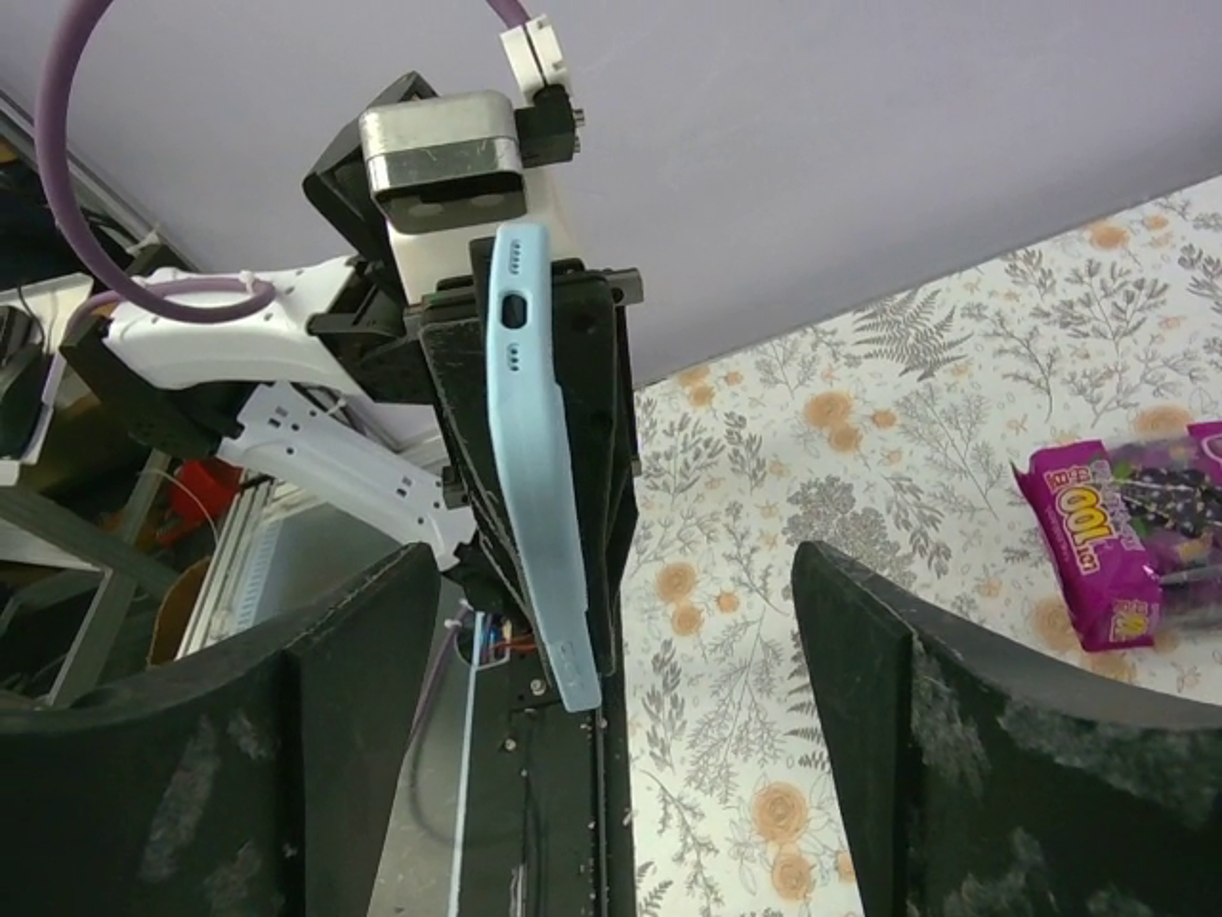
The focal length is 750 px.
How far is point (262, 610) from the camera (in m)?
0.919
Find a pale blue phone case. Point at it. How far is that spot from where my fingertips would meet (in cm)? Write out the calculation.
Where the fingertips would meet: at (609, 564), depth ~ 14.9 cm
Pale blue phone case: at (527, 428), depth ~ 13.9 cm
Ahead = object depth - fingertip depth = 13.9 - 14.9 = -1.0 cm
Right of the fingertips ~ -1.5 cm
Down from the fingertips ~ -2.6 cm
Straight-line distance = sqrt(ahead**2 + right**2 + down**2) = sqrt((-1.0)**2 + (-1.5)**2 + (-2.6)**2) = 3.2 cm
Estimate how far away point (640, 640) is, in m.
0.659
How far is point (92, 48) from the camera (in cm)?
61.0
